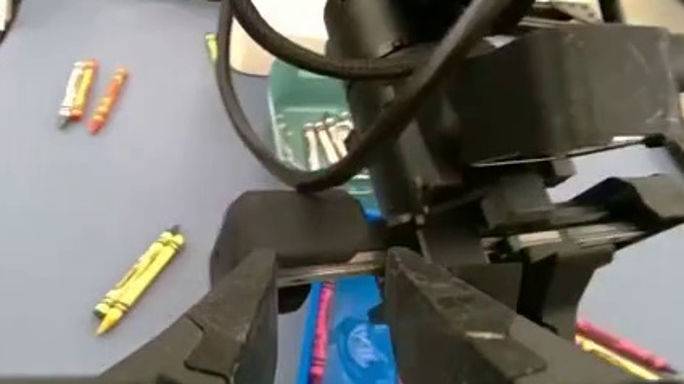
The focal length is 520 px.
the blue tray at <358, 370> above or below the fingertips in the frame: Below.
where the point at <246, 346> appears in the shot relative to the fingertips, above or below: Below.
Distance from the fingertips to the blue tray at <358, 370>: 27 centimeters.
